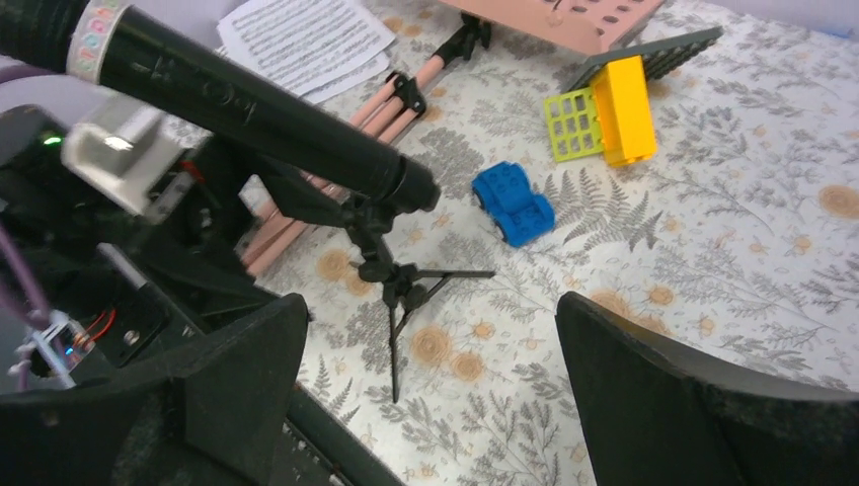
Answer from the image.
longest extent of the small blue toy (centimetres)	8.8
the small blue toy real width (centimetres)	4.9
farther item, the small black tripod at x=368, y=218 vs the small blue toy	small blue toy
